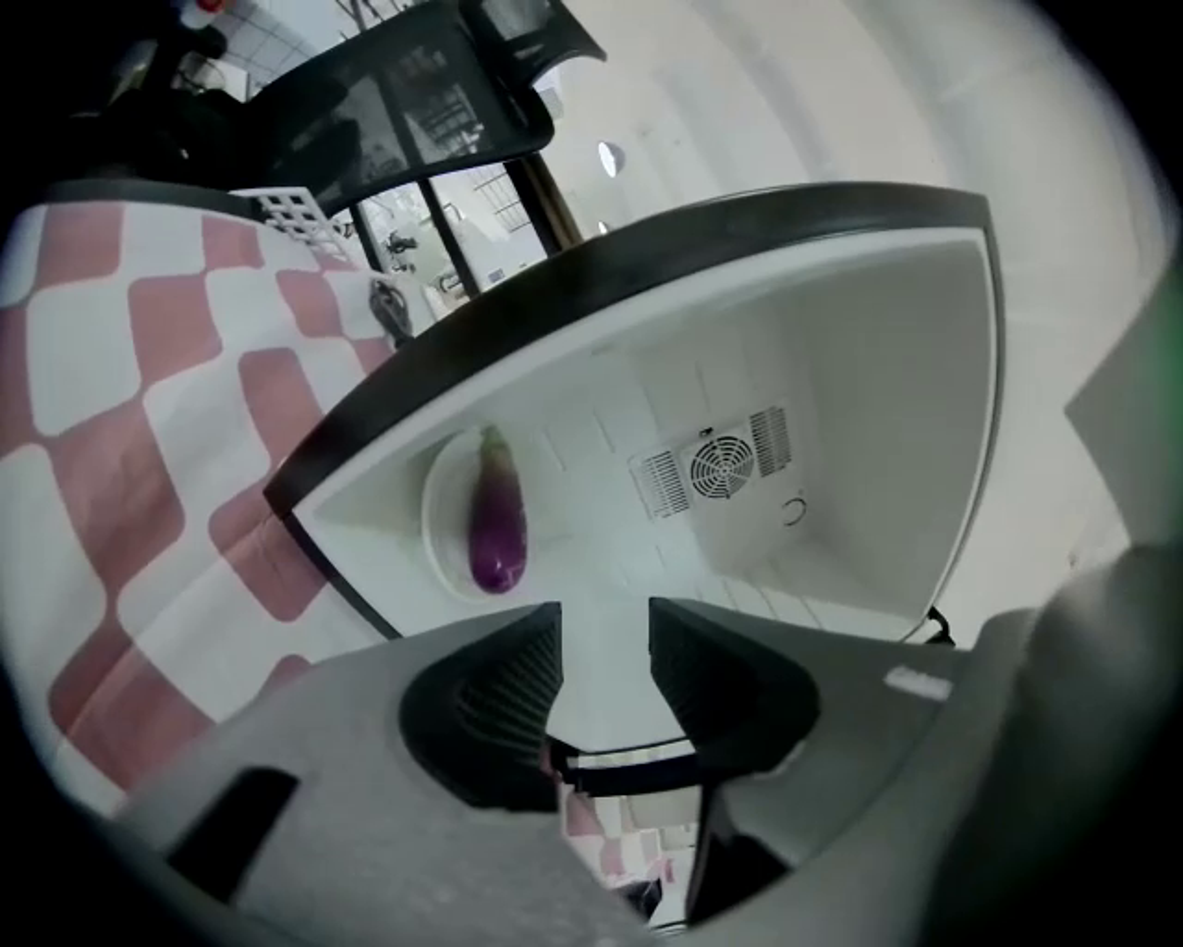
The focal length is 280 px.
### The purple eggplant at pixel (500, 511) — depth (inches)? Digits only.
9.0

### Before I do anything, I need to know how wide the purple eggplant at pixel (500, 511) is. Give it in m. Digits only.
0.046

